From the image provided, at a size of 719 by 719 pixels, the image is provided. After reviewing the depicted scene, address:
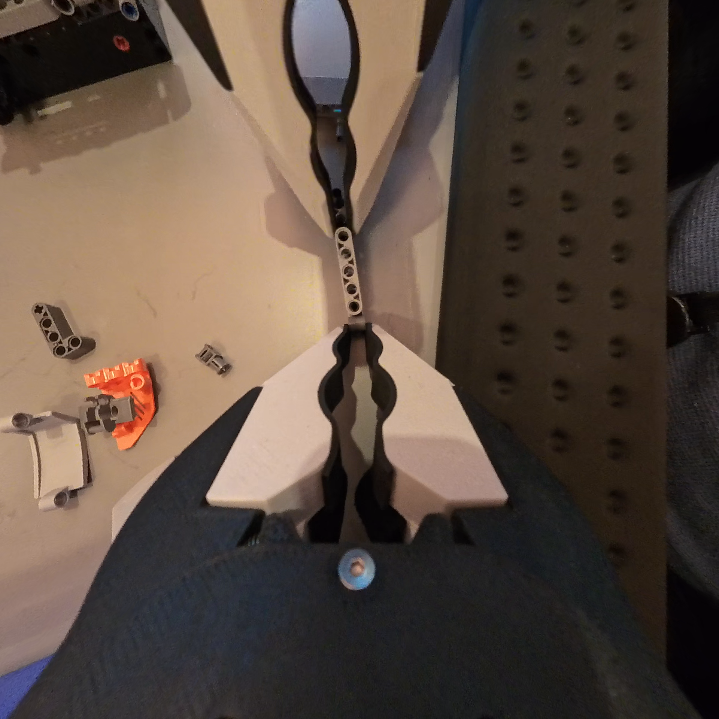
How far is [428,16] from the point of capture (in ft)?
0.28

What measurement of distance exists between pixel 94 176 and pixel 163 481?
19.1 centimetres

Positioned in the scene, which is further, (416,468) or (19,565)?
(19,565)

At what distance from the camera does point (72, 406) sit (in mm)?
152

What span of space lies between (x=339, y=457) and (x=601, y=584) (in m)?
0.11

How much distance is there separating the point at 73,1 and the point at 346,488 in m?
0.25

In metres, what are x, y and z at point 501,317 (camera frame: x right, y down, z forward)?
(0.063, -0.018, 0.133)

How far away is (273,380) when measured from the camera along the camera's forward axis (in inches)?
3.83

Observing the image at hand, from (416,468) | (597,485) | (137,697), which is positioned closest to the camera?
(137,697)

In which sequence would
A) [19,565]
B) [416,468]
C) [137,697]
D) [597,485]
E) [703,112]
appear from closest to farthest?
[137,697], [416,468], [597,485], [19,565], [703,112]

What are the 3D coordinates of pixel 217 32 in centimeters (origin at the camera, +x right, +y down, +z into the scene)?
(-4.0, -9.2, 8.5)

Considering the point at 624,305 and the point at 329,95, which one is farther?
the point at 329,95

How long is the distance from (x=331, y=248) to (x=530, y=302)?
100 mm

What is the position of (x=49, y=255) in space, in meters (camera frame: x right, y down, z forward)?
(-0.166, -0.055, 0.161)

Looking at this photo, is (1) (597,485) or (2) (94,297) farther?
(2) (94,297)

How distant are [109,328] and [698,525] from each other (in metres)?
0.33

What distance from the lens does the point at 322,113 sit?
16.5cm

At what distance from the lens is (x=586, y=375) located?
130 millimetres

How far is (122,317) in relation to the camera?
0.515 ft

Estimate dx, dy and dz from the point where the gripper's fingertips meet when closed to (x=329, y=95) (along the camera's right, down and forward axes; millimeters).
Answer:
(-16, -125, 9)

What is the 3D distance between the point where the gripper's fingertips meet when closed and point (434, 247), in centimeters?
5.9

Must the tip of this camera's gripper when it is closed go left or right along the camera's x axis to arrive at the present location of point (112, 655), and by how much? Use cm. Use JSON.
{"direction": "left", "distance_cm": 3.3}

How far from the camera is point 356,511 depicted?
145mm

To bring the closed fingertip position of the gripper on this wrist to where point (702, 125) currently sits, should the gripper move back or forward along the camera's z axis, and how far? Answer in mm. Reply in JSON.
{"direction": "forward", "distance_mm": 26}

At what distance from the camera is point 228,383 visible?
0.15 meters

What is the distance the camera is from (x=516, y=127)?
0.467ft

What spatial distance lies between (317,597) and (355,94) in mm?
133
